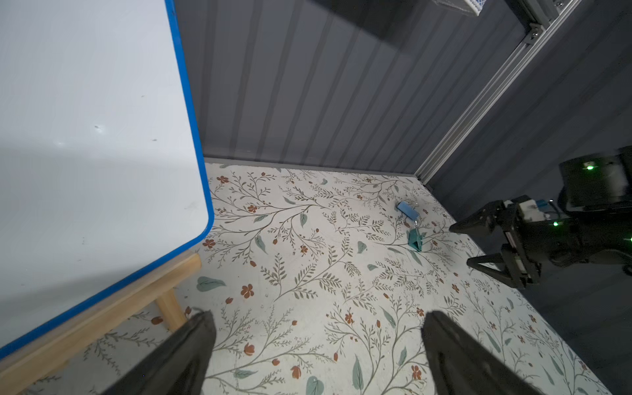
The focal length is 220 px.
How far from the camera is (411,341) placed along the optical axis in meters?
0.320

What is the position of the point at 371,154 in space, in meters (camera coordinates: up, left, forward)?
(0.114, -0.158, 0.631)

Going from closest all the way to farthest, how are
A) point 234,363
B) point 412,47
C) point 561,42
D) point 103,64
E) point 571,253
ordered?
1. point 103,64
2. point 234,363
3. point 571,253
4. point 412,47
5. point 561,42

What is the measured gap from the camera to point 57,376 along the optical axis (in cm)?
17.7

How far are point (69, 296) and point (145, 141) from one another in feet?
0.335

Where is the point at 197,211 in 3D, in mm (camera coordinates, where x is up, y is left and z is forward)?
(-12, 105, 197)

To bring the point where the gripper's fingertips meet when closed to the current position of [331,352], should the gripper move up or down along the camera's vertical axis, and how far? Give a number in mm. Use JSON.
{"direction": "down", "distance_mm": 125}

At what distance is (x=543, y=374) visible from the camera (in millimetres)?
375

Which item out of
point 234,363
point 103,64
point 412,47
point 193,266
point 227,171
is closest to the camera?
point 103,64

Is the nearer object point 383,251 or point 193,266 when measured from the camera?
point 193,266

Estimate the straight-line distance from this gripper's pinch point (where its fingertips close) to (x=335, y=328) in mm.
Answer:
226

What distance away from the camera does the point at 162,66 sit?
0.147m

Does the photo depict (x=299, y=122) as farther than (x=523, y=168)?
No

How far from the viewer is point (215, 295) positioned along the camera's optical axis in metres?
0.260

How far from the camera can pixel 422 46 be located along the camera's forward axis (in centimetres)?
45.8

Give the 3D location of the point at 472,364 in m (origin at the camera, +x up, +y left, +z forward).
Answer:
(-0.047, -0.047, 0.067)

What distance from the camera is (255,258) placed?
0.313 metres

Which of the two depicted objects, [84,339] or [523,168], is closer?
[84,339]

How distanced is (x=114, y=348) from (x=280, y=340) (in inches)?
6.07

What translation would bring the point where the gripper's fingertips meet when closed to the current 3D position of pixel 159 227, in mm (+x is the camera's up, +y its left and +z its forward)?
(28, 123, 79)

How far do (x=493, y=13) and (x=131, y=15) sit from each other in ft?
2.119

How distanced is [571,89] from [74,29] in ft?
2.683

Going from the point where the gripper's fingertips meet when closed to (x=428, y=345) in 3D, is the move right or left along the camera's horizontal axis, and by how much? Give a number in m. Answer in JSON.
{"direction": "right", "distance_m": 0.046}

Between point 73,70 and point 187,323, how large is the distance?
0.446ft

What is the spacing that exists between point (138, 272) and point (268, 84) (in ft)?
1.088

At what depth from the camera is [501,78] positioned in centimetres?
59.5

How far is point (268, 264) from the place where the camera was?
0.315 meters
